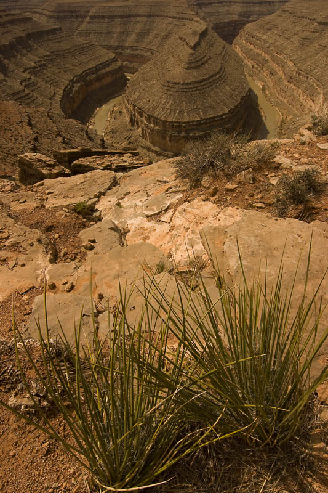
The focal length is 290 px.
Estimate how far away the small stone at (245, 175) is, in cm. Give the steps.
Edges: (236, 176), (253, 176)
Real span ≈ 23.0 cm
Apparent span = 253 - 236 = 17 px
Depth = focal length × real span / apparent span = 290 × 23.0 / 17 = 392.4 cm
